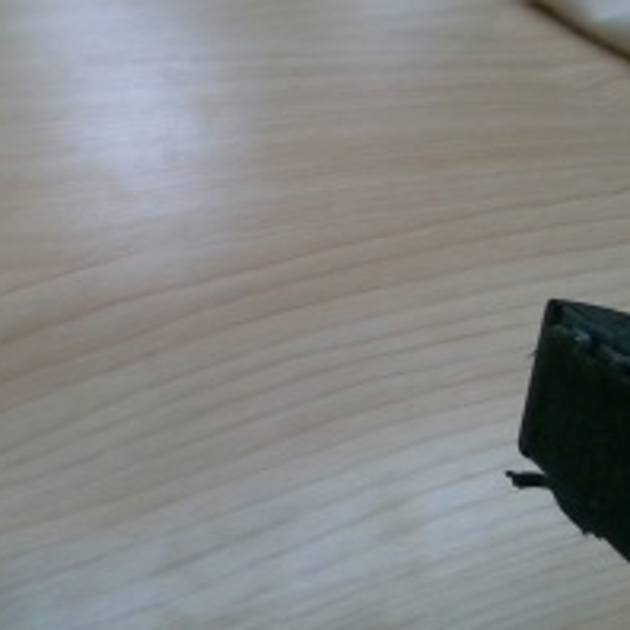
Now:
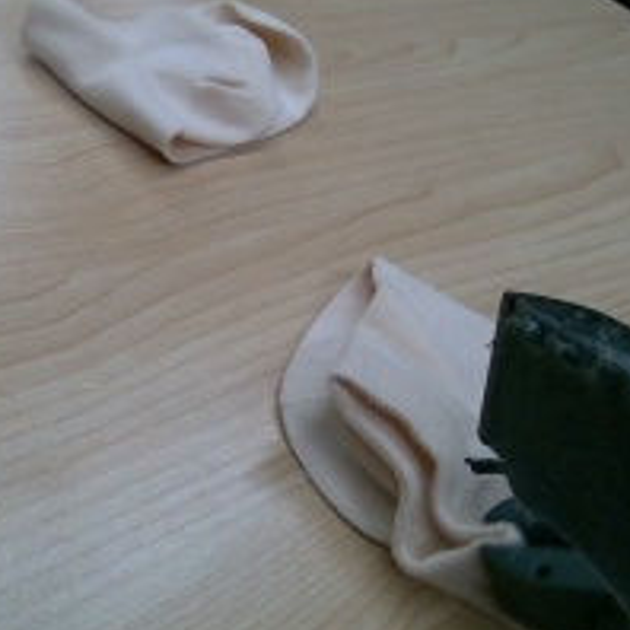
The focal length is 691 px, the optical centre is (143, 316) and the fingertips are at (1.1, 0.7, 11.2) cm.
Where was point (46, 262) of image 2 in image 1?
[615, 167]
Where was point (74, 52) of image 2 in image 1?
out of view
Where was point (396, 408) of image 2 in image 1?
out of view
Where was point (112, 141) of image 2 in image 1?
out of view
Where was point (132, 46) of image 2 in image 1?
out of view
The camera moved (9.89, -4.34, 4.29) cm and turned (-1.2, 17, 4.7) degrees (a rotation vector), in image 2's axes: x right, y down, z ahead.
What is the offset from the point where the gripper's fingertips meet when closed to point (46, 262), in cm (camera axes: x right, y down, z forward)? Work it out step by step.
Match in image 1: (615, 167)
Lens distortion: small
Without the rotation = (615, 167) rotated by (1.2, -17, -4.7) degrees = (348, 147)
Disparity in x = 348 − 46 = 302 px
Pixels from centre = 348 − 143 = 205 px
Depth = (focal length × move right − pixels from centre × move ahead) ÷ disparity = (691 × 9.89 − 205 × 4.29) ÷ 302 = (6833.99 − 879.45) ÷ 302 = 5954.54 ÷ 302 = 19.7 cm
Right of the camera = (x − centre x) × depth ÷ focal length = (46 − 143) × 19.7 ÷ 691 = -2.8 cm
Down from the camera = (y − centre y) × depth ÷ focal length = (262 − 316) × 19.7 ÷ 691 = -1.5 cm
From the fingertips = (right, down, depth) − fingertips = (-2.8, -1.5, 19.7) − (1.1, 0.7, 11.2) = (-3.9, -2.2, 8.5) cm
Between the fingers? no
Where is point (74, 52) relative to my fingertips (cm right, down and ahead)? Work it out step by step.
Match in image 1: out of view, so can't triangulate
Estimated depth ≈ 24.7 cm
Right of the camera = (x − centre x) × depth ÷ focal length = (74 − 143) × 24.7 ÷ 691 = -2.5 cm
Down from the camera = (y − centre y) × depth ÷ focal length = (52 − 316) × 24.7 ÷ 691 = -9.4 cm
From the fingertips = (right, down, depth) − fingertips = (-2.5, -9.4, 24.7) − (1.1, 0.7, 11.2) = (-3.6, -10.1, 13.5) cm
Between the fingers? no
